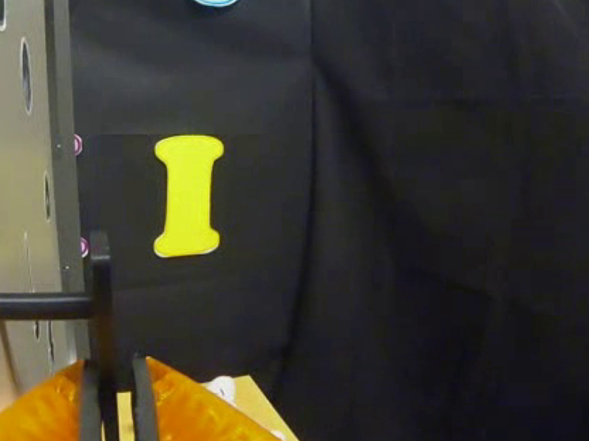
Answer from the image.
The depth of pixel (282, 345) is 56.9 in.
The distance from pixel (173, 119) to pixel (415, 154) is 22.2 in.
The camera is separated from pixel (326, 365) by 52.8 in.
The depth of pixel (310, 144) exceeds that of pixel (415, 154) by 11.0 in.
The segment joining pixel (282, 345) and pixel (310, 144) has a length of 28.2 in.
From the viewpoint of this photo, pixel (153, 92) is 37.9 in away.
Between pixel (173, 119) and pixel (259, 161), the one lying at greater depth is pixel (259, 161).
